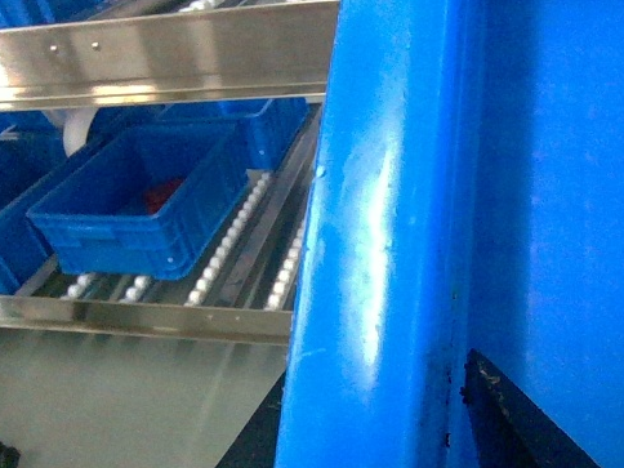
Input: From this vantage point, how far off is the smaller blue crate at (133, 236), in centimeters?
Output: approximately 101.3 centimeters
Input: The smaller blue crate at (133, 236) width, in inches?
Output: approximately 18.6 inches
